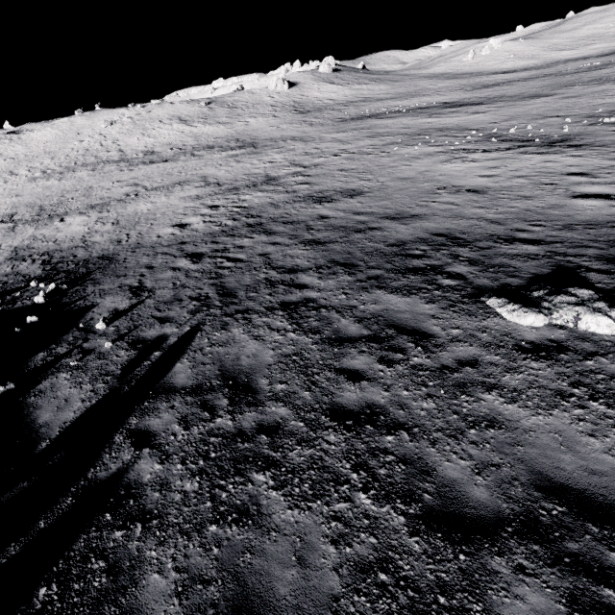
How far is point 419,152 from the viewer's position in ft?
74.3

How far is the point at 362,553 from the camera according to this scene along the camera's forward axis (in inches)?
147

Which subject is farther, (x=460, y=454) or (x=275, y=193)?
(x=275, y=193)

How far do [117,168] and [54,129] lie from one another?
107 feet

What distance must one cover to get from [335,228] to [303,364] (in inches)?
333

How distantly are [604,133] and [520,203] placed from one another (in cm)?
1349

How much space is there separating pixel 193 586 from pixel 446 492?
11.1 ft

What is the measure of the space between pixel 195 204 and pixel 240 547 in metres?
20.9

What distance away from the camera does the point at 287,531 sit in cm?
402

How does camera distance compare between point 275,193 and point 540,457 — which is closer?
point 540,457

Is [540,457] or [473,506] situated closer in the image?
[473,506]

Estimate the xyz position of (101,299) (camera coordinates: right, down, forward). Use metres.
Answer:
(-7.22, -0.29, 10.77)

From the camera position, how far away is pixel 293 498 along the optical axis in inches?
172

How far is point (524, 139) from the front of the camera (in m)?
21.1

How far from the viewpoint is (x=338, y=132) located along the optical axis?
3416 centimetres

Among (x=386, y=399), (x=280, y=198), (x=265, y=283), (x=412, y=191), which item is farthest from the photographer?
(x=280, y=198)

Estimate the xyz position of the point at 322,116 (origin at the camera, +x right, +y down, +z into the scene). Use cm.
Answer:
(223, -2850, 4594)

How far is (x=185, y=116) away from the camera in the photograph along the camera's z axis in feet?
171

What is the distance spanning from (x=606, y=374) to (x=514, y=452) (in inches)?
102

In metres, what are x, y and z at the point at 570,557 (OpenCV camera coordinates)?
(2.97, 2.83, 3.48)

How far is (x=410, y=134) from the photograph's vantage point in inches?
1109

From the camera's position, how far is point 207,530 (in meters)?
4.14

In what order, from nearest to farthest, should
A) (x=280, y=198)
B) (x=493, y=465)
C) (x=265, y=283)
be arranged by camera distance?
1. (x=493, y=465)
2. (x=265, y=283)
3. (x=280, y=198)
